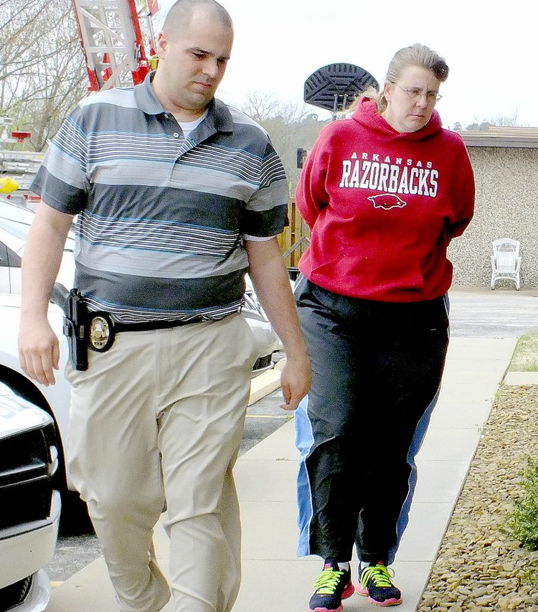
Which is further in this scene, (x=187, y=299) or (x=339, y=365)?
(x=339, y=365)

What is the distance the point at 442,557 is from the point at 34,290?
7.64ft

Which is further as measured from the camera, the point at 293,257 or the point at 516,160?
the point at 516,160

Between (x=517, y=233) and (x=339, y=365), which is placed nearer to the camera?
(x=339, y=365)

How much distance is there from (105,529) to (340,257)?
1.26 metres

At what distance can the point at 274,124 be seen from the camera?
38907 mm

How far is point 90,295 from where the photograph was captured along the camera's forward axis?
2.85m

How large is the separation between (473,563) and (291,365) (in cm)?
163

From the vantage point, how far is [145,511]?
9.47 feet

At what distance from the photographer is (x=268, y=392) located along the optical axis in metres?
9.15

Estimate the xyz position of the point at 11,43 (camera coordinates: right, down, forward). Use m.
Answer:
(-6.88, -7.03, 27.59)

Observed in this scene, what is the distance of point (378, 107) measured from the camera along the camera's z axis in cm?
360

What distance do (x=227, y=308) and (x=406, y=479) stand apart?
1186mm

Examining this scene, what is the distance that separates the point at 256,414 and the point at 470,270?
17.0 m

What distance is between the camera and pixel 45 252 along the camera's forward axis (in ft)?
9.17

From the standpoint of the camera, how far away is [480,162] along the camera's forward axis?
24.5 m

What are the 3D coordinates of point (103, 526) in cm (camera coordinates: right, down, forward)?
(-46, 62, 288)

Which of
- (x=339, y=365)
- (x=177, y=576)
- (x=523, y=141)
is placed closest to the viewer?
(x=177, y=576)

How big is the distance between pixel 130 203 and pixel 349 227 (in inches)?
39.9

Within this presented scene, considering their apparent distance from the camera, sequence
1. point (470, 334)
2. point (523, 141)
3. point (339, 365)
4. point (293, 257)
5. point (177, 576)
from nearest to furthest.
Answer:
point (177, 576) < point (339, 365) < point (470, 334) < point (293, 257) < point (523, 141)

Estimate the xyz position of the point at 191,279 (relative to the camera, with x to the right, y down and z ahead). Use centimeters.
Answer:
(-21, -7, 280)

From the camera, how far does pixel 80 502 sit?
17.3ft

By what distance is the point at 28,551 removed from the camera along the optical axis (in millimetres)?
3129
